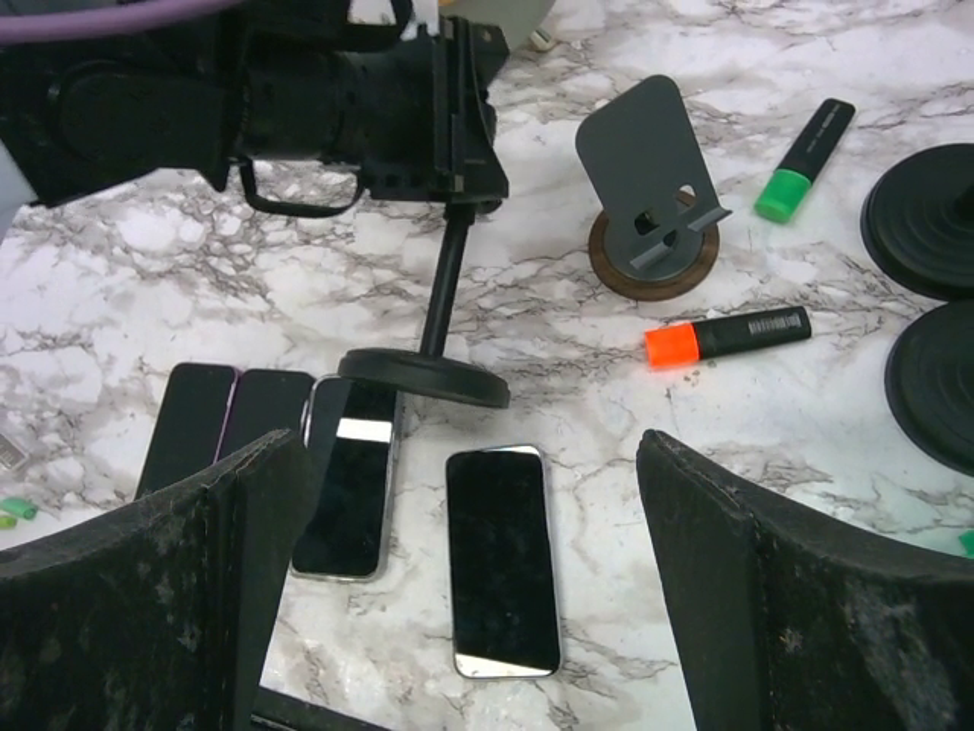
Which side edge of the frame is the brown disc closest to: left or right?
right
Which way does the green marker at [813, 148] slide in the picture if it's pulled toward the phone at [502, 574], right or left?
left
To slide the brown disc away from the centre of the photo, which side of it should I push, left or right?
left
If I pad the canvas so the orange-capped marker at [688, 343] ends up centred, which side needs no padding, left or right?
left
